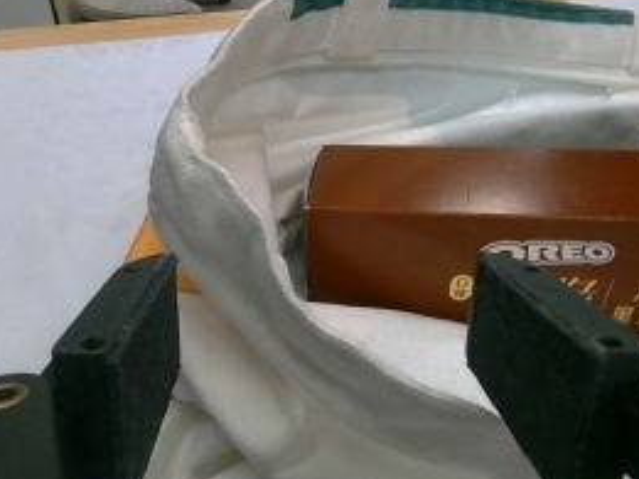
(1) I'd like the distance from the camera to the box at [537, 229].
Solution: 189 millimetres
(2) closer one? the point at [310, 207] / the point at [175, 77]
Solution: the point at [310, 207]
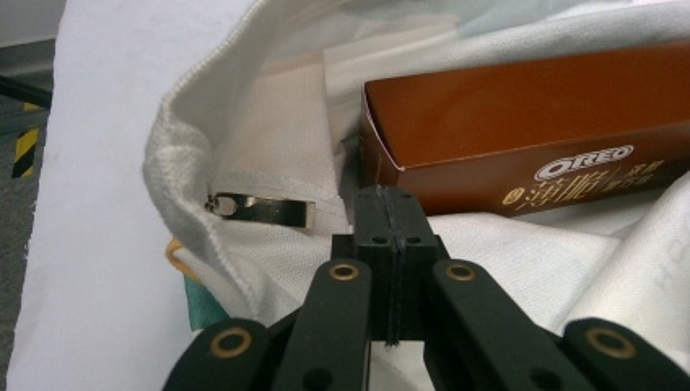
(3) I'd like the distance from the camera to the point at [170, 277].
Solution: 150 millimetres
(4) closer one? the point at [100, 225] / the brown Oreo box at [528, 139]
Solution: the brown Oreo box at [528, 139]
